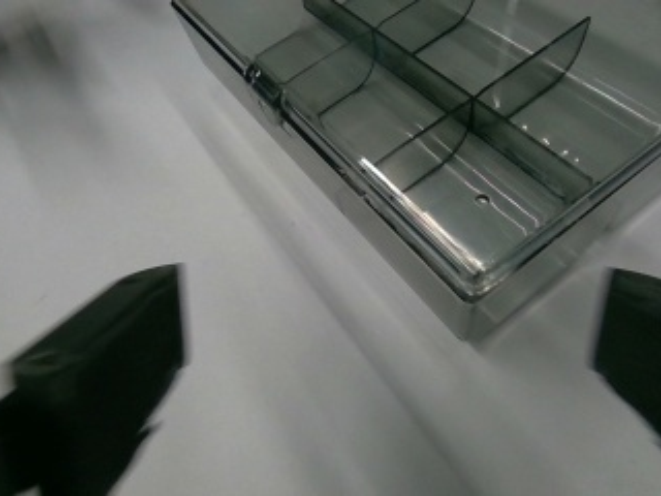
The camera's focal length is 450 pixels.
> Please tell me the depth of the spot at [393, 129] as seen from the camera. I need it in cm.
About 19 centimetres.
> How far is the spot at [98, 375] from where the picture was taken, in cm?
About 6 centimetres.
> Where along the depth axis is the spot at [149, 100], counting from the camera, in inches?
About 9 inches.
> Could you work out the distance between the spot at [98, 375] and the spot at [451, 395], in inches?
About 4 inches.
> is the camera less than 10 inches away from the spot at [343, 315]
Yep.
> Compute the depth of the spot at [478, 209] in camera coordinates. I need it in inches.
About 6 inches.
